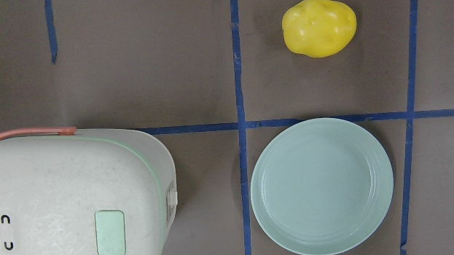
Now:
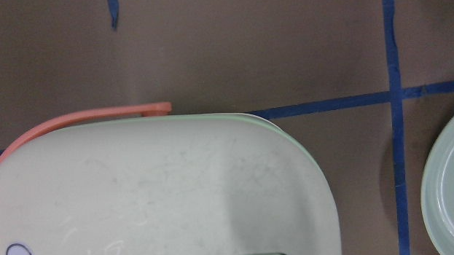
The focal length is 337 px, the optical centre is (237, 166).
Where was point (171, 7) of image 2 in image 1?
[95, 53]
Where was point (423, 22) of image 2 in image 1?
[258, 81]
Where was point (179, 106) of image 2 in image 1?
[98, 120]
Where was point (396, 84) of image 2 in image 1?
[242, 118]
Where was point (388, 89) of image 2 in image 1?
[236, 121]
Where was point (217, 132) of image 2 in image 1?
[91, 148]
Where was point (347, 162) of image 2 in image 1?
[210, 166]
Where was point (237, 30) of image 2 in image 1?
[139, 73]
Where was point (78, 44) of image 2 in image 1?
[27, 71]
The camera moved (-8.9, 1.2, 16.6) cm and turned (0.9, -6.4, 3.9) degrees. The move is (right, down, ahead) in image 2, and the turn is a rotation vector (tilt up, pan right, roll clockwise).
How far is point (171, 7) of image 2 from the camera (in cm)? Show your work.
Same point in image 1: (95, 53)
Lens distortion: small
With the camera's turn undone = (95, 53) rotated by (-0.9, 6.4, -3.9) degrees = (131, 71)
Shift in y = 71 - 7 = 64 px
Pixels from centre = 71 - 166 = -95 px
Depth = (focal length · move down - pixels from centre · move ahead) / shift = (337 · 1.2 - (-95) · 16.6) / 64 = (404.4 - (-1577)) / 64 = 1981.4 / 64 = 31.0 cm
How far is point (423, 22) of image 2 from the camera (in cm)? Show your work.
Same point in image 1: (258, 81)
Lens distortion: small
With the camera's turn undone = (258, 81) rotated by (-0.9, 6.4, -3.9) degrees = (290, 83)
Shift in x = 290 - 423 = -133 px
Pixels from centre = 290 - 237 = 53 px
Depth = (focal length · move right - pixels from centre · move ahead) / shift = (337 · (-8.9) - 53 · 16.6) / (-133) = (-2999.3 - 879.8) / (-133) = -3879.1 / (-133) = 29.2 cm
